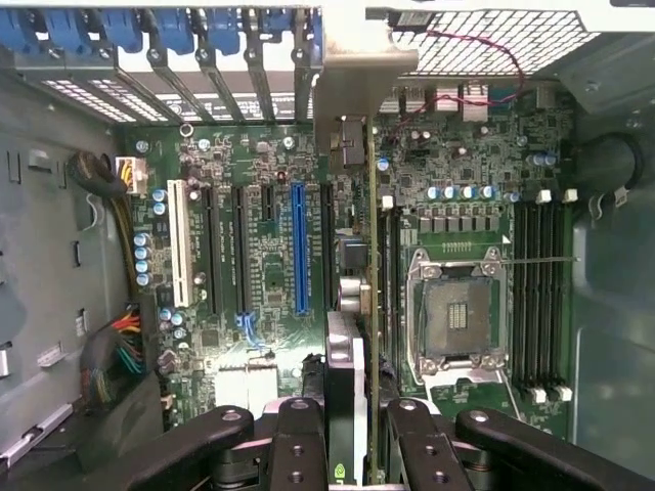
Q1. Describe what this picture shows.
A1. A black gripper holds a card edge-on above a green motherboard inside an open metal computer case.

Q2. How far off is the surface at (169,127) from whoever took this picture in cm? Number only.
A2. 27.5

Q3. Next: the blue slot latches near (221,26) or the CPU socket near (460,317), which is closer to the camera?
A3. blue slot latches

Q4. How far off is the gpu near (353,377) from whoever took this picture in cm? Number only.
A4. 11.9

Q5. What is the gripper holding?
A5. An expansion card, seen edge-on

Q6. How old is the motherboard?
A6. I can't tell the motherboard's age from the photo.

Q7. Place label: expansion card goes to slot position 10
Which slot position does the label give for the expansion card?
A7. Slot position 10

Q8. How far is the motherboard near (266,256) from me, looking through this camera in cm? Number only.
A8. 28.6

